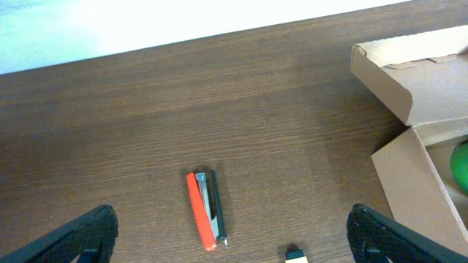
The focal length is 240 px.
- How long is a straight line from the fingertips to the box seen at (410, 68)?
- Straight-line range from the fingertips to the box seen at (410, 68): 14.8 inches.
